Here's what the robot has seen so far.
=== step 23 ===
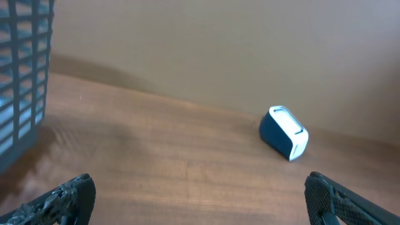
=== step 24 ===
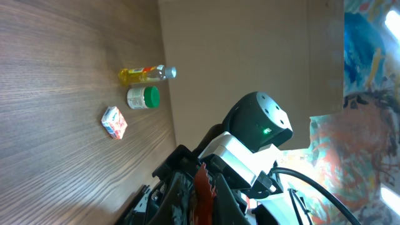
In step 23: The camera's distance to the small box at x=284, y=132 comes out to 490 millimetres.
